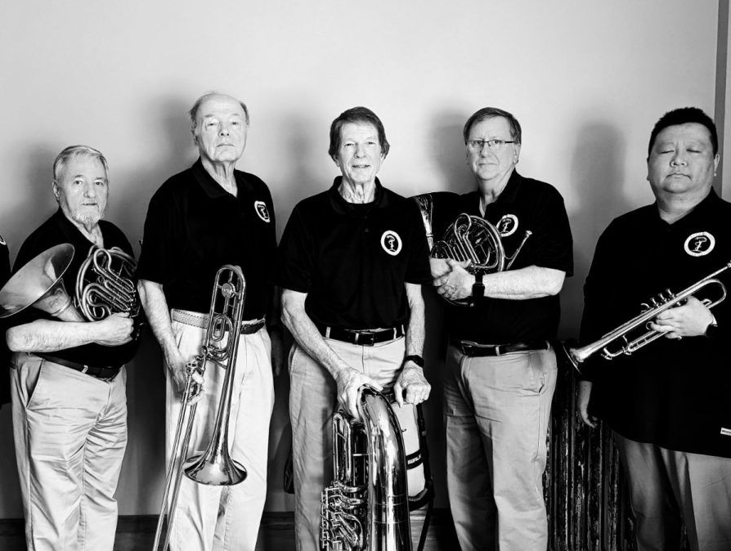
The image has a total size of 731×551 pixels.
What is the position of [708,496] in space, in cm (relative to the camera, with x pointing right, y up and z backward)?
(128, -83, -257)

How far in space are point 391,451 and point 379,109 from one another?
5.94 ft

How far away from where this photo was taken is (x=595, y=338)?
9.11ft

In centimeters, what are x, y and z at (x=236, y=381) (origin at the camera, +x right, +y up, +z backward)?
(-52, -43, -266)

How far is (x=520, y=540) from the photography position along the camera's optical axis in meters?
2.73

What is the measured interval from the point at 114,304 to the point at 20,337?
1.15ft

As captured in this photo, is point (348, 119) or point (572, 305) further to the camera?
point (572, 305)

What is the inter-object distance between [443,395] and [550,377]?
24.1 inches

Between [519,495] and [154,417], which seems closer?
[519,495]

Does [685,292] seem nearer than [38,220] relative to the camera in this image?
Yes

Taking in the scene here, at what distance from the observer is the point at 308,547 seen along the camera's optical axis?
107 inches

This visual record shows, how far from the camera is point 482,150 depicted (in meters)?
2.84

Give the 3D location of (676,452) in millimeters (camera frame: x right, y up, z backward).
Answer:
(1173, -671, -2588)

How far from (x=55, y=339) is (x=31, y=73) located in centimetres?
148

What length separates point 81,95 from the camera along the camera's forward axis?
10.4 feet

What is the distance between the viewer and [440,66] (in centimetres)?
329

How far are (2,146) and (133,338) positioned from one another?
4.20 ft

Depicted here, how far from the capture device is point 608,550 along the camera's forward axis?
3.07 meters

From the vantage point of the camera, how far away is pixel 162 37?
3.18 meters

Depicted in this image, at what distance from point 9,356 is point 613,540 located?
9.05ft

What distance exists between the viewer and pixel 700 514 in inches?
101
